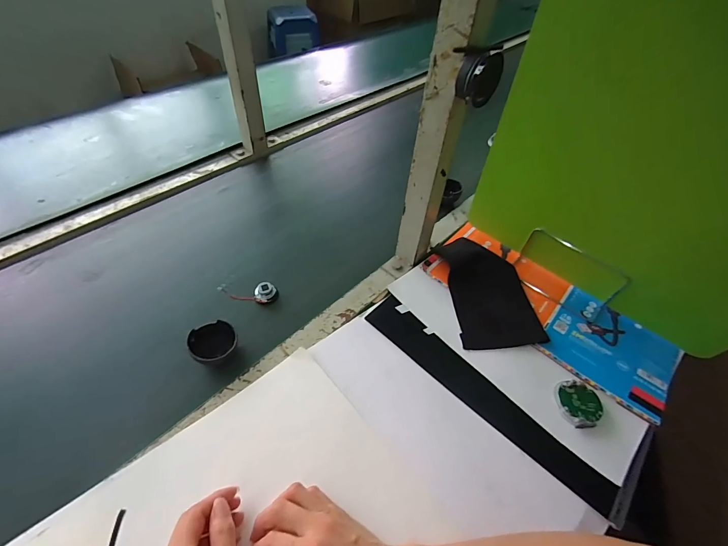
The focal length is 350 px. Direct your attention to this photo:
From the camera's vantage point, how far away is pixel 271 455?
402mm

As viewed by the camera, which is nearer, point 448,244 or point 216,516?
point 216,516

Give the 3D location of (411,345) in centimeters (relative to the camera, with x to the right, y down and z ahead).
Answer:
(6.7, 10.2, 49.3)

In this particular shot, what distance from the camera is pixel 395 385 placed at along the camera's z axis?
0.456 meters

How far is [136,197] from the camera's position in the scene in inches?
26.56

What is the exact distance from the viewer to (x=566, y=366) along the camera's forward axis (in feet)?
1.597

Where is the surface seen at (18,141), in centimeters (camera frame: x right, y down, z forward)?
(-74.8, -28.5, 76.1)

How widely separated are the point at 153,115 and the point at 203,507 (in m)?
0.892

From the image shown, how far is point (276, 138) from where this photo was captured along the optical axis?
83.9 cm

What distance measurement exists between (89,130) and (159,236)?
40.6 cm

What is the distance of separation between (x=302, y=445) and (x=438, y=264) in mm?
340

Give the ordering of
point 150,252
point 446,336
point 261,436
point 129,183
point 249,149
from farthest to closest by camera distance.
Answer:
point 249,149 → point 129,183 → point 150,252 → point 446,336 → point 261,436

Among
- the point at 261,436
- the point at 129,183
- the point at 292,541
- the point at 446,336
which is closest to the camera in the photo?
the point at 292,541

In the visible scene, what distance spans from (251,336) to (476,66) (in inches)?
16.95

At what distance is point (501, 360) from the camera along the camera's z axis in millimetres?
484

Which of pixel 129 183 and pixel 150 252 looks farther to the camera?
pixel 129 183

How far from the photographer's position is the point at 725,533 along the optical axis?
58.3 cm

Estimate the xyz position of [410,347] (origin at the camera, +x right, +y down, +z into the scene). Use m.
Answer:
(0.065, 0.104, 0.491)

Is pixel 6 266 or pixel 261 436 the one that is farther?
pixel 6 266

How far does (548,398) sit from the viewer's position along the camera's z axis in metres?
0.456

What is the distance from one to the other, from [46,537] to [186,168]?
0.626 m

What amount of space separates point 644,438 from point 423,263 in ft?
1.202

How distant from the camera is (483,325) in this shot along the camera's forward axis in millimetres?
525
